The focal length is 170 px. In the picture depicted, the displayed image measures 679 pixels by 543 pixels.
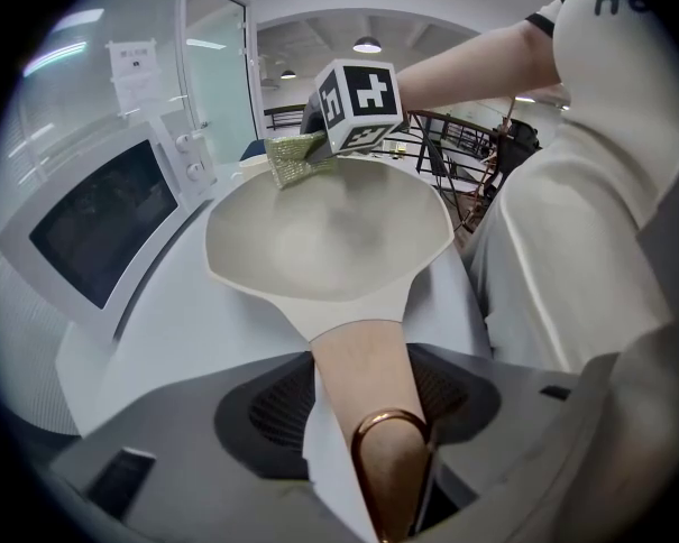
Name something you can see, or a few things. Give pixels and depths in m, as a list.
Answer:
- scrubber (291, 158): 0.246 m

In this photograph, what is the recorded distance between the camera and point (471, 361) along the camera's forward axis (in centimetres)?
6.6

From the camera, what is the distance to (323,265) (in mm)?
251

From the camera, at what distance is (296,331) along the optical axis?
0.18 m

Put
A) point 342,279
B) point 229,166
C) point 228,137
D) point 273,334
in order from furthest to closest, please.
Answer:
1. point 228,137
2. point 229,166
3. point 342,279
4. point 273,334

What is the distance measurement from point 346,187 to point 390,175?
0.270 ft

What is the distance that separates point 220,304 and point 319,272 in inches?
5.79

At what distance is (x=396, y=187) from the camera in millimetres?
251

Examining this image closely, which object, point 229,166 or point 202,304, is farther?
point 229,166

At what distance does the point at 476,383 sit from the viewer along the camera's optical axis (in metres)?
0.05

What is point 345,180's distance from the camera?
28.6 centimetres

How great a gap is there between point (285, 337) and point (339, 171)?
283 mm

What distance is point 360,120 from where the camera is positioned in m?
0.11

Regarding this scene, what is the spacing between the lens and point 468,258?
235 millimetres

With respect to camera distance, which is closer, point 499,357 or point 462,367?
point 462,367

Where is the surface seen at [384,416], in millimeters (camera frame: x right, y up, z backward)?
(24, -86, -79)

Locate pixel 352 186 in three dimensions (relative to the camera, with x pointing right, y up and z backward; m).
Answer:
(0.023, 0.156, -0.287)

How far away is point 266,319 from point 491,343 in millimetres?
276
